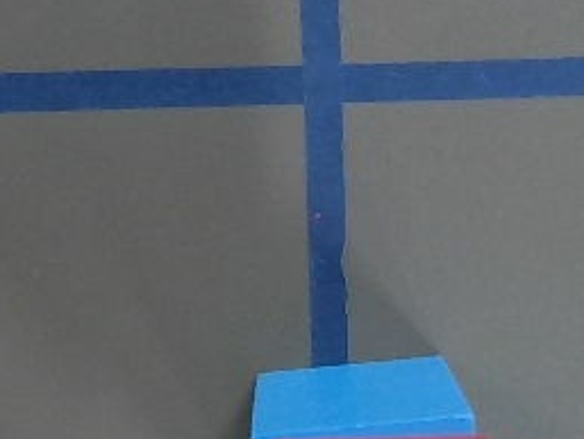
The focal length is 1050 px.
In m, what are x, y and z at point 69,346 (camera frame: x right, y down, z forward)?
(-0.058, 0.033, 0.281)

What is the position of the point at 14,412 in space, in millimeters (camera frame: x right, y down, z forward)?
(-73, 51, 283)

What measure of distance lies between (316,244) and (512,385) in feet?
0.21

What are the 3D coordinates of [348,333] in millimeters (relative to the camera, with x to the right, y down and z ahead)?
(15, 30, 280)

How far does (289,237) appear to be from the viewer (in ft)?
0.91

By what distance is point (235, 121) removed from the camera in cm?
27.2

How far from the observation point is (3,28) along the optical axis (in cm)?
26.9

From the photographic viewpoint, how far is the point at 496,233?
0.28 metres

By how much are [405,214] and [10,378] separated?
0.370ft

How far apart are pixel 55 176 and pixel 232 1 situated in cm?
6.4

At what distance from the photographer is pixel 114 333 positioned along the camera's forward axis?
28.0cm

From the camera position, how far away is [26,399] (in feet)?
0.93

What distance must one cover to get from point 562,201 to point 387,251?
0.05 metres

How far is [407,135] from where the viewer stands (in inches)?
10.73

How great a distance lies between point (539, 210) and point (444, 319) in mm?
38

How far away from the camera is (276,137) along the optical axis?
0.27 metres

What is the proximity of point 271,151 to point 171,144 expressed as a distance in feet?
0.08

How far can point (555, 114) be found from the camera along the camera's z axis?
0.891 feet
